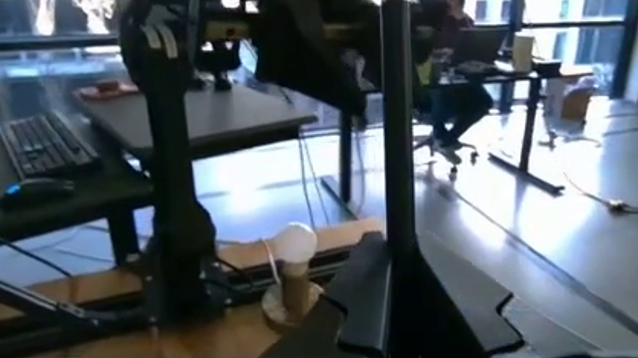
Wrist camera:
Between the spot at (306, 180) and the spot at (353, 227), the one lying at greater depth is the spot at (306, 180).
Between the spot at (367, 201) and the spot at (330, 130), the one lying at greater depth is the spot at (330, 130).
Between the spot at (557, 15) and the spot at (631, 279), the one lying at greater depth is the spot at (557, 15).
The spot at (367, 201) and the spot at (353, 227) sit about 7 ft from each other.
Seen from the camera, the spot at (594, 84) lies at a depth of 15 ft.
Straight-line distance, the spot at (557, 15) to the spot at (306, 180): 10 ft.
